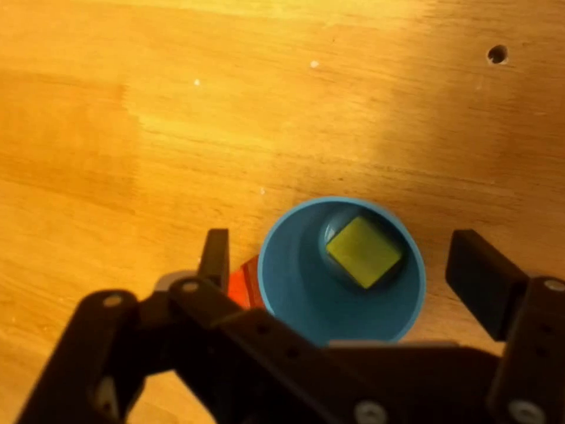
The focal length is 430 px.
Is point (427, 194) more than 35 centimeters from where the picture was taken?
Nope.
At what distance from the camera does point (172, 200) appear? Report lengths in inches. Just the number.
13.1
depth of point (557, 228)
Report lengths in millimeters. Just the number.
245
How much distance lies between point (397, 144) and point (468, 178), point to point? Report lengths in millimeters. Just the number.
45
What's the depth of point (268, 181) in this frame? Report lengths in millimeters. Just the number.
302
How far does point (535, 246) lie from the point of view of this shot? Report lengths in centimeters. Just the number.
25.0
